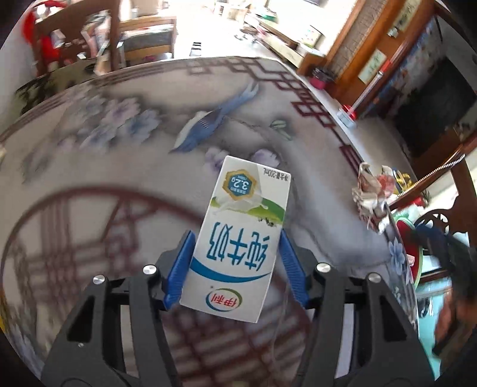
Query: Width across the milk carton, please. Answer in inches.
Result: Best guess: 2.1 inches.
